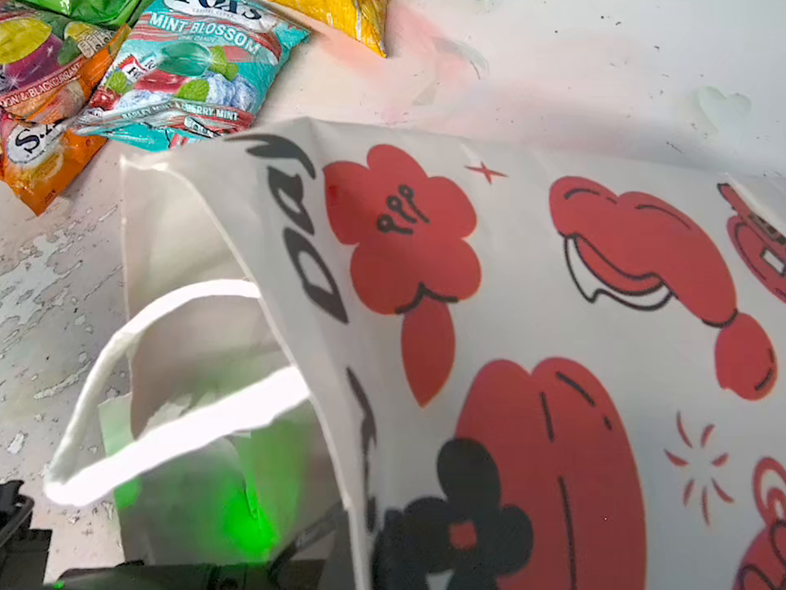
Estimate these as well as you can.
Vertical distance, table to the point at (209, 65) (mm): 47
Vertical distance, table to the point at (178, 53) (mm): 47
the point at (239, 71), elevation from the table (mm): 39
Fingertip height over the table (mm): 226
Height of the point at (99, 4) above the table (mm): 32
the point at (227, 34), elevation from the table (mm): 45
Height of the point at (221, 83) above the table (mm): 43
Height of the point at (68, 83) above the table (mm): 56
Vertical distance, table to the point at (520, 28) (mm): 0
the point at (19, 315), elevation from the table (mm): 0
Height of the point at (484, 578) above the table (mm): 207
